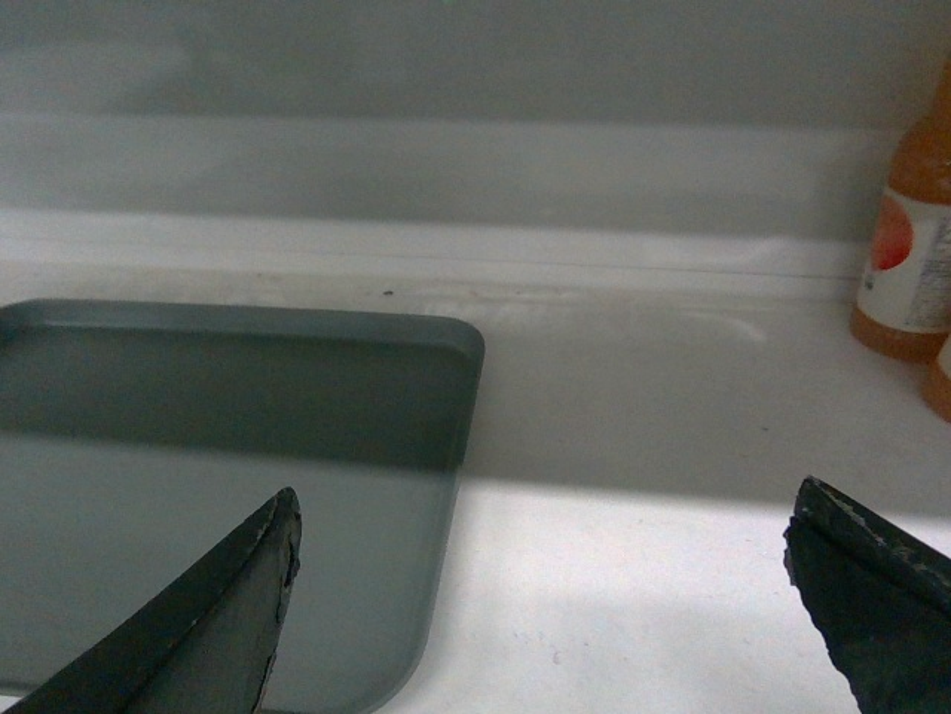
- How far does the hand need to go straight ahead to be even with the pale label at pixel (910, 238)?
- Roughly 259 millimetres.
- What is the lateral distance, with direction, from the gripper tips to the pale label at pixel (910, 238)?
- My estimate is 234 millimetres right.
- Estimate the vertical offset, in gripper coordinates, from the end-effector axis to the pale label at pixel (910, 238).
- It's 35 millimetres down.
